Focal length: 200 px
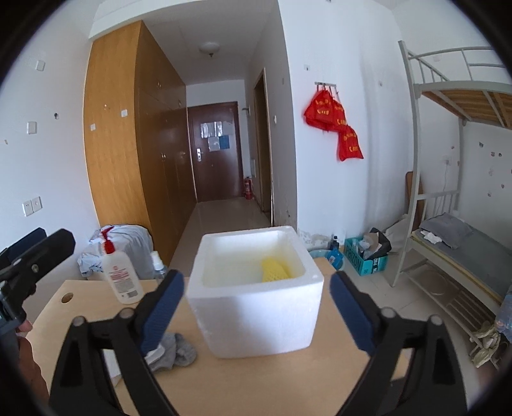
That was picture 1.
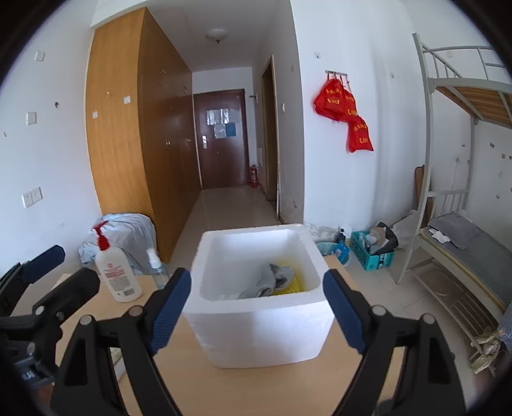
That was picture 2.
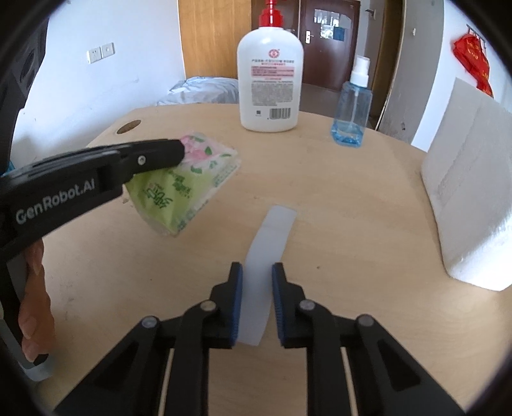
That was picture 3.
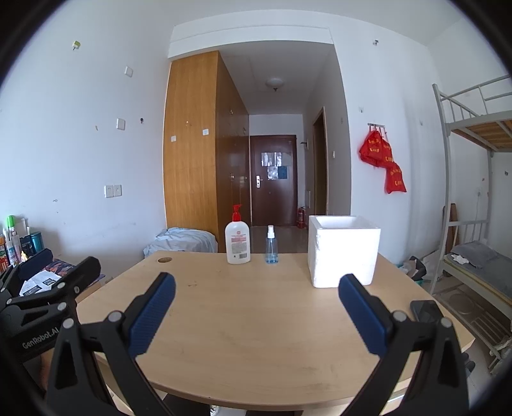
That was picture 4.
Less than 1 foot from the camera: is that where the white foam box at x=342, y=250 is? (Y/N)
N
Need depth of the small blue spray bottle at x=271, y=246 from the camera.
around 2.1 feet
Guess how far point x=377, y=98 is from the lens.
around 4.6 feet
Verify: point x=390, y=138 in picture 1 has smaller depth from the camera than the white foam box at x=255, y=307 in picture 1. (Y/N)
N
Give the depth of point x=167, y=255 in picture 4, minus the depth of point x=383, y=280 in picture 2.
-1.8 feet
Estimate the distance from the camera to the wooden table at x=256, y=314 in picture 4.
around 1.3 feet
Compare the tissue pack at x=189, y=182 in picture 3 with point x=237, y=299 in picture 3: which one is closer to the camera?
point x=237, y=299 in picture 3
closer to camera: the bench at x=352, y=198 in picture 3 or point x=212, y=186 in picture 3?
point x=212, y=186 in picture 3
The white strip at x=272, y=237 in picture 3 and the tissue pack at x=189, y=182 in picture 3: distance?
around 0.2 feet
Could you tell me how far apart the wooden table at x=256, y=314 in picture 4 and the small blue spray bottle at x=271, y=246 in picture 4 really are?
around 1.0 feet
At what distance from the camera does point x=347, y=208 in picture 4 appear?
around 5.7 feet
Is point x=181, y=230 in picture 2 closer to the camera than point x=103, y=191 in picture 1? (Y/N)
N
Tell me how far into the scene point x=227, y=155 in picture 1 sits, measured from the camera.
around 12.6 feet
